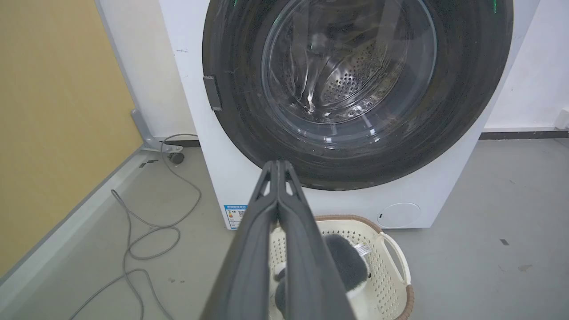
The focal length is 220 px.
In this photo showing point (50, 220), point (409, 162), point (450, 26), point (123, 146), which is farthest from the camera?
point (123, 146)

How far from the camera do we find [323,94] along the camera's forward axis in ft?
1.56

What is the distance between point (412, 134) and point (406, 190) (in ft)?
0.65

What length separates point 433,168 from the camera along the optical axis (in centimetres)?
51.7

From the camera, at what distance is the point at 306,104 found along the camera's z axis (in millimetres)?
485

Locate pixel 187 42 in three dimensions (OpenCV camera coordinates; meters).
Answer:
(-0.168, -0.196, 0.376)

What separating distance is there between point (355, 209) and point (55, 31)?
110.5 centimetres

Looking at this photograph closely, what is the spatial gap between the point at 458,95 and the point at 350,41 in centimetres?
21.4

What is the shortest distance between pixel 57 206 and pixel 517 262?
1442mm

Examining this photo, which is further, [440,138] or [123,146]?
[123,146]

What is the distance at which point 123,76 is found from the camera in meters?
0.97

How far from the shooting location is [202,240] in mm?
713

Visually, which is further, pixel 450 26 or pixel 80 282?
pixel 80 282

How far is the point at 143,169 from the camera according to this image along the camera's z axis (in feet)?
3.57

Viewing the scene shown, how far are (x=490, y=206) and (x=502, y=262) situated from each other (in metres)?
0.23

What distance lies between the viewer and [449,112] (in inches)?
15.40

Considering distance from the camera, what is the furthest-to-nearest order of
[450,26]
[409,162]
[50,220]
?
[50,220] → [409,162] → [450,26]

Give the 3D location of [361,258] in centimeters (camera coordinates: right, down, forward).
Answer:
(17.9, 24.3, 50.0)

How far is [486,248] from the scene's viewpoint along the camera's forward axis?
2.016 feet

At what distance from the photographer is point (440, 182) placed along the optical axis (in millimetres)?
542

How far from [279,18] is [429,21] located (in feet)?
0.82

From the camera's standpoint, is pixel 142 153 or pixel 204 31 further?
pixel 142 153

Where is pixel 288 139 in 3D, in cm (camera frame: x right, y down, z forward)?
(0.9, -3.0, 46.9)
